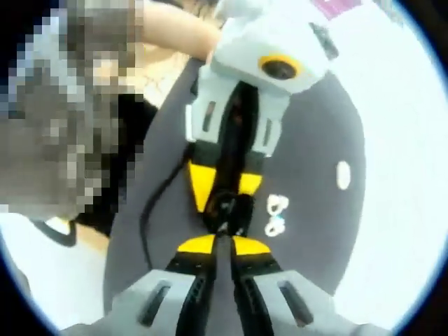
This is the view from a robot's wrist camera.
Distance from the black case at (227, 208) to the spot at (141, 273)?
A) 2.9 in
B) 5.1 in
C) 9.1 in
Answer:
B
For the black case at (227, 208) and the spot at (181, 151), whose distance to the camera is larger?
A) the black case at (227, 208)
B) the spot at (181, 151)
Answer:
B
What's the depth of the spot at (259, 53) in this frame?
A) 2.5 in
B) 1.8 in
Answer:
A
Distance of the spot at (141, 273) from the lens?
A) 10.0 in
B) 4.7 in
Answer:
B
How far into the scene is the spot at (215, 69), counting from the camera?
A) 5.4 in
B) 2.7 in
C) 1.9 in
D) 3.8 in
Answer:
D
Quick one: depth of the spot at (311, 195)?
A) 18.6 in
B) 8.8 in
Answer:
B
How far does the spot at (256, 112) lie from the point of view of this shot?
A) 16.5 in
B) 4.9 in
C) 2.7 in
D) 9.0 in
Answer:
B
